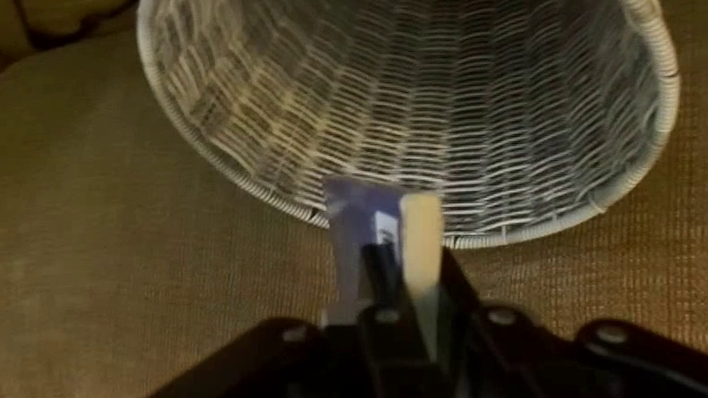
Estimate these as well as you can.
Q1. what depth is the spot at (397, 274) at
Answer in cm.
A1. 15.0 centimeters

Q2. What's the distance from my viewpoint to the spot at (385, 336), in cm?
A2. 12.2 centimeters

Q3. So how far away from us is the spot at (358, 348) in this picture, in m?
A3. 0.123 meters

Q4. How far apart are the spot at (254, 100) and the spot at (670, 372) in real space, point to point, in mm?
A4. 383 millimeters

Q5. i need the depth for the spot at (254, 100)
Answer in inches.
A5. 18.2 inches

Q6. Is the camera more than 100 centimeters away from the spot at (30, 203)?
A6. no

